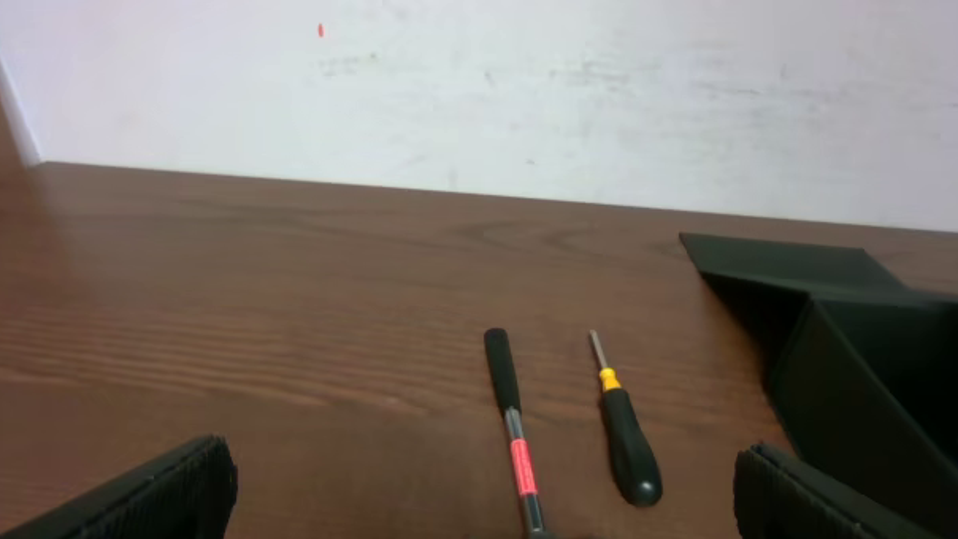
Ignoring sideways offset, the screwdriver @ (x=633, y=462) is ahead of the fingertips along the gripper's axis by 0.138 m.
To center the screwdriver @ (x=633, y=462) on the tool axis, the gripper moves 0.080 m to the right and 0.137 m down.
